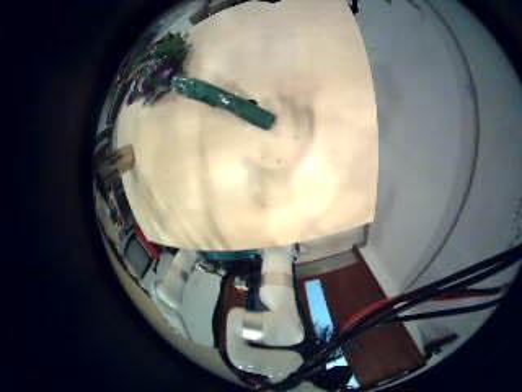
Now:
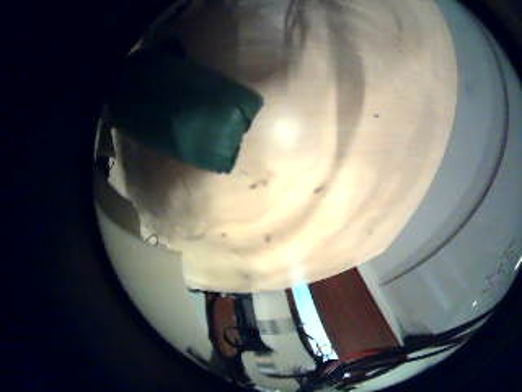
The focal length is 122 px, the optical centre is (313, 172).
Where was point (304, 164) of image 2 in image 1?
[288, 131]
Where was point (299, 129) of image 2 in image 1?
[286, 123]
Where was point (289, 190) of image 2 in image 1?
[285, 138]
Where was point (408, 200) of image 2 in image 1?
[348, 154]
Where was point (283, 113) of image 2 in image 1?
[283, 120]
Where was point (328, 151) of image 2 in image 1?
[294, 127]
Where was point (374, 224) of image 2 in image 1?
[328, 165]
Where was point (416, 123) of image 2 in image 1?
[326, 116]
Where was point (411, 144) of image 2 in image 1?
[327, 123]
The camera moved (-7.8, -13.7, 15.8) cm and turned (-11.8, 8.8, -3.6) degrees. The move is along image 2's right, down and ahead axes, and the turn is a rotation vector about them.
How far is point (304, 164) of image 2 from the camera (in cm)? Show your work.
Match in image 1: (288, 131)
Lens distortion: small
Without the rotation = (288, 131) rotated by (11.8, -8.8, 3.6) degrees = (268, 95)
Parallax in y = 95 - 164 = -69 px
Pixels from centre = 95 - 172 = -77 px
Depth = (focal length * move down - pixels from centre * move ahead) / parallax = (122 * (-13.7) - (-77) * 15.8) / (-69) = (-1671.4 - (-1216.6)) / (-69) = -454.8 / (-69) = 6.6 cm
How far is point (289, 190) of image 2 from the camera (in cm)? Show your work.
Match in image 1: (285, 138)
Lens distortion: small
Without the rotation = (285, 138) rotated by (11.8, -8.8, 3.6) degrees = (264, 104)
Parallax in y = 104 - 190 = -86 px
Pixels from centre = 104 - 172 = -68 px
Depth = (focal length * move down - pixels from centre * move ahead) / parallax = (122 * (-13.7) - (-68) * 15.8) / (-86) = (-1671.4 - (-1074.4)) / (-86) = -597 / (-86) = 6.9 cm
